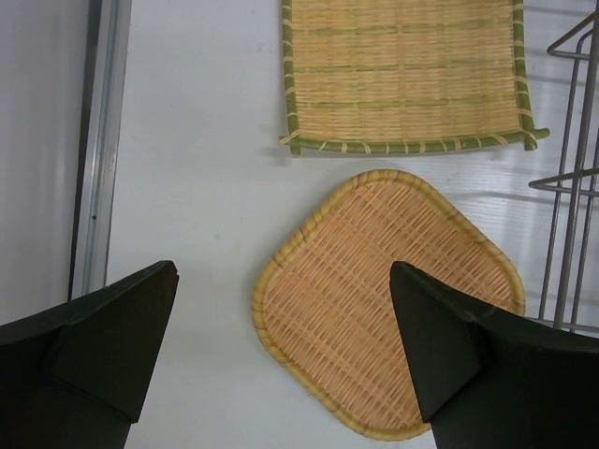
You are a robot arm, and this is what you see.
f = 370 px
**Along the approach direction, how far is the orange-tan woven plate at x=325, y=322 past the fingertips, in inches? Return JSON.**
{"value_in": 2.3}

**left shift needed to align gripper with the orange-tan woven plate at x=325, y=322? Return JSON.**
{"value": false}

